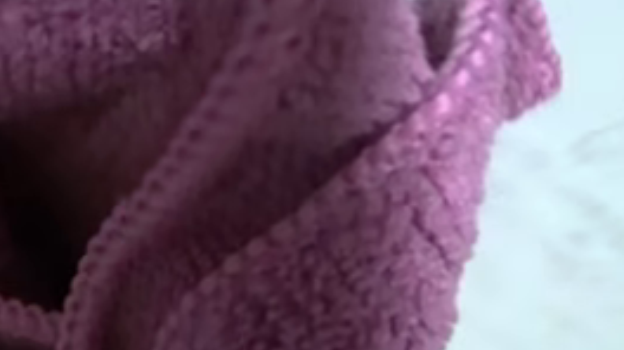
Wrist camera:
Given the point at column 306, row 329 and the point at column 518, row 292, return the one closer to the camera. The point at column 306, row 329, I think.
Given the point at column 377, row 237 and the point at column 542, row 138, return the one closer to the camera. The point at column 377, row 237, I think.
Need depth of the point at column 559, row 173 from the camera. Close to 33.1cm.
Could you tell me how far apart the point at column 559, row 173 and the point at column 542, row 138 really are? Roughly 2.0cm.
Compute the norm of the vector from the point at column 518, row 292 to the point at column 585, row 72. About 11.7cm apart.
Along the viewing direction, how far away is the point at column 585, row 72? I'd say 30.3cm.
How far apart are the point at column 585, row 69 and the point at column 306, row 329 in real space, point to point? Just about 25.4cm.
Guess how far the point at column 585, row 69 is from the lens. Approximately 30.2cm.
